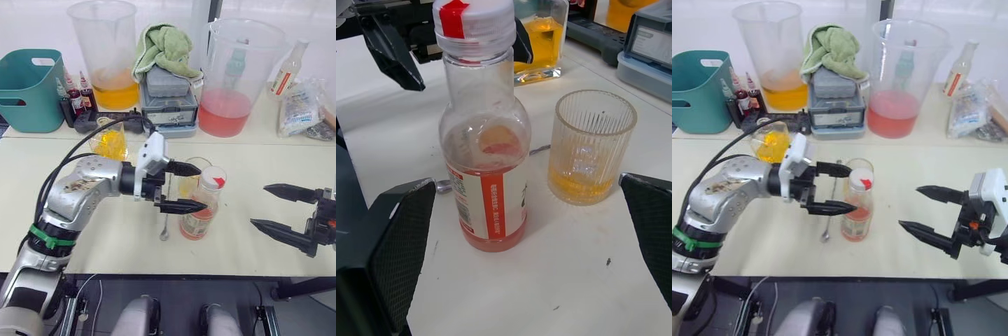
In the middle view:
Input: From where this photo was taken, how far away is point (529, 231) in cm?
Output: 25.8
Input: Tell me the distance between the camera and point (567, 131). [cm]
Output: 22.5
Input: Depth to point (436, 175), please. [cm]
Output: 30.5
Input: How far away does point (398, 208) sit from the point where this was shot in cm?
Output: 7.1
Input: the depth at point (615, 287) in cm?
Output: 21.9
Input: quick check: point (602, 118) or point (480, 83) closer to cam?
Output: point (480, 83)
